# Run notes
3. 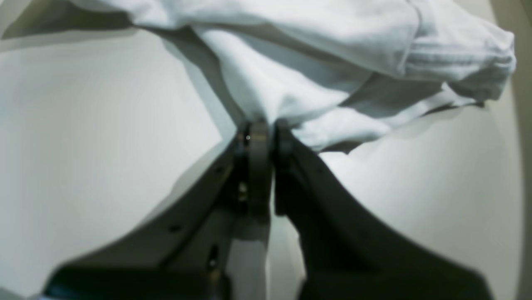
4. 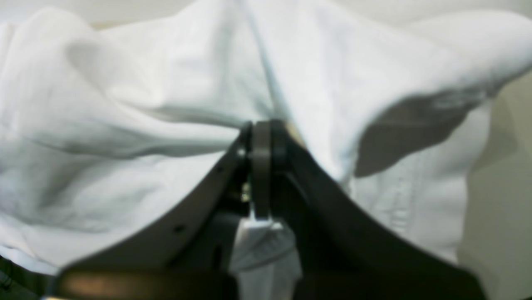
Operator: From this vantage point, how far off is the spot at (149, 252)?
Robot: I'd estimate 50 mm.
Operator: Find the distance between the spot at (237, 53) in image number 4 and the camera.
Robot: 119 mm from the camera.
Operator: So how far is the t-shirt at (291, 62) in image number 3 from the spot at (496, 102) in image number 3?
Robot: The distance is about 183 mm.
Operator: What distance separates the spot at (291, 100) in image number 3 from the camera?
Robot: Depth: 122 mm.
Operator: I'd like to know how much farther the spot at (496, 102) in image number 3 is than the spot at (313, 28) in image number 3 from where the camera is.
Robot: About 66 mm.
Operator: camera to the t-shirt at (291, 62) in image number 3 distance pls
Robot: Its depth is about 129 mm.
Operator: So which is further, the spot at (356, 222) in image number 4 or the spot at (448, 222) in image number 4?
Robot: The spot at (448, 222) in image number 4 is the farther one.
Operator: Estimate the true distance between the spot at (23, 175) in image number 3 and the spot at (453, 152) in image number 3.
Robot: Estimated: 256 mm.
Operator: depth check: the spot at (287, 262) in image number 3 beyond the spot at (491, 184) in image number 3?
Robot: No
